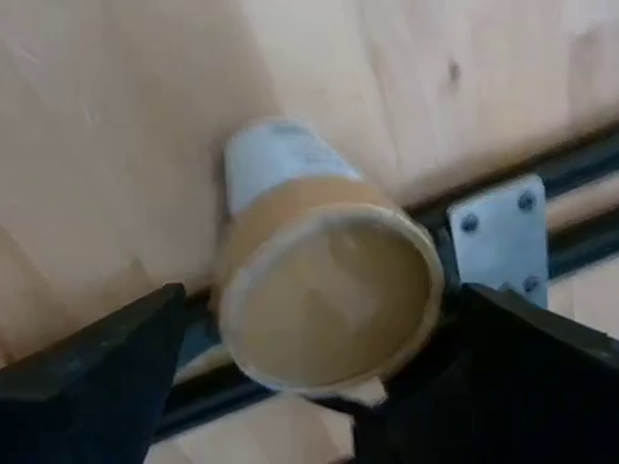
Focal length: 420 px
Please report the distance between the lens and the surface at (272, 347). Looks like 11.0 centimeters.
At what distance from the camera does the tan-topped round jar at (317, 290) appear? 10.7 centimeters from the camera.
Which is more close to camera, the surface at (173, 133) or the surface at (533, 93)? The surface at (173, 133) is closest.
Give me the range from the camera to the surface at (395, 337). It's about 11.7 centimeters away.
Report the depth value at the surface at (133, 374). I'd say 7.3 centimeters.
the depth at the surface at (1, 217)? Roughly 18.4 centimeters from the viewpoint.
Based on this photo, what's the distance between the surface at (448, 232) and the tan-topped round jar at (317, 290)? Best guess: 12.5 centimeters.
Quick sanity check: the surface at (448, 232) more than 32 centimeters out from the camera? No.
